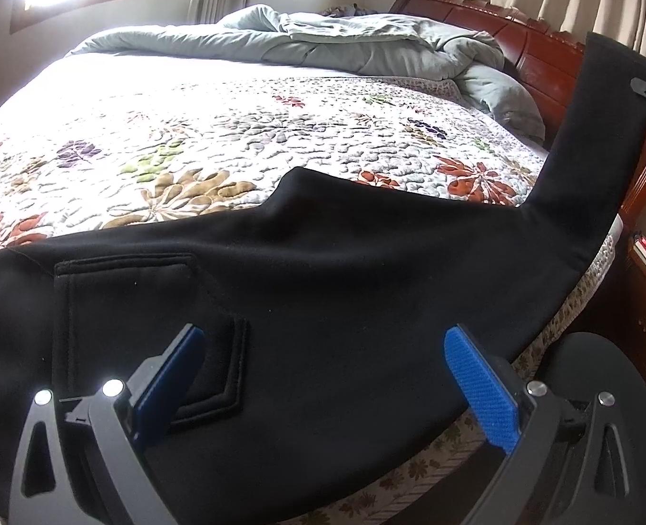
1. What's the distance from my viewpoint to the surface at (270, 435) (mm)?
112
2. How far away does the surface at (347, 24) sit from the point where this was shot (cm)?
75.8
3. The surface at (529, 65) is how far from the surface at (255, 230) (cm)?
136.4
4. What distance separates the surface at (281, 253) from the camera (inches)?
7.3
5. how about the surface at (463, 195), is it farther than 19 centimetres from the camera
yep
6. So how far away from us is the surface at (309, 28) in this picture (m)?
0.765
